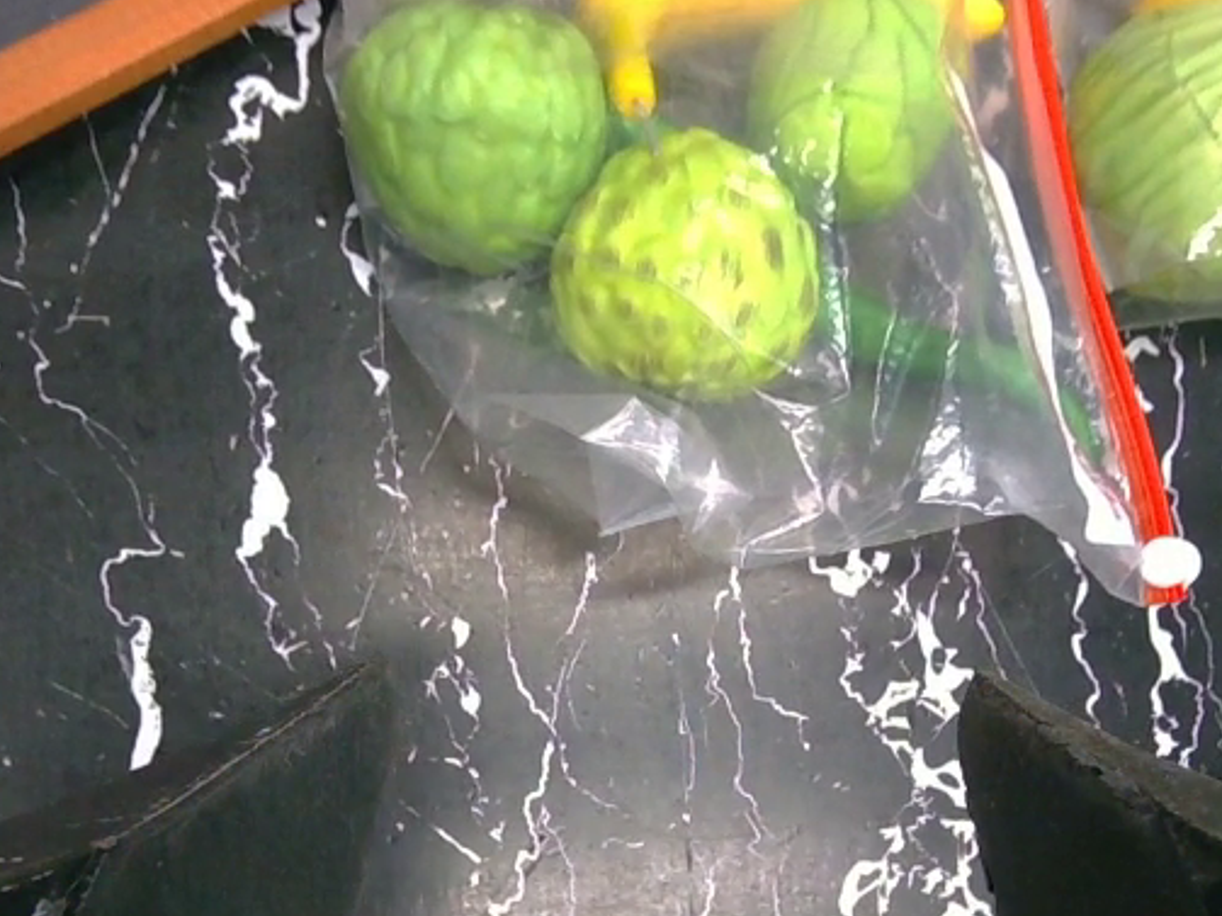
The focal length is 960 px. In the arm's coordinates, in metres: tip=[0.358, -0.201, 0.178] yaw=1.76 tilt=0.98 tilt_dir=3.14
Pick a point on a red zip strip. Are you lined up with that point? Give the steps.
Red zip strip: pixel (1028, 40)
Where the gripper would land, going straight down: (540, 667)
Error right in the picture: about 0.149 m
Error up in the picture: about 0.207 m
Picture right, in the arm's axes = (cos(yaw), sin(yaw)) = (cos(1.76), sin(1.76)) = (-0.188, 0.982)
Picture up, in the arm's axes = (-sin(yaw), cos(yaw)) = (-0.982, -0.188)
Move = error right * picture right + error up * picture up = 0.149 * (-0.188, 0.982) + 0.207 * (-0.982, -0.188) = (-0.231, 0.107) m
Goal = tip + move = (0.358, -0.201) + (-0.231, 0.107) = (0.127, -0.094) m
Distance to move = sqrt((-0.231)^2 + 0.107^2) = 0.255 m
Lined up (within 0.02 m)? 0.255 >= 0.02, so no
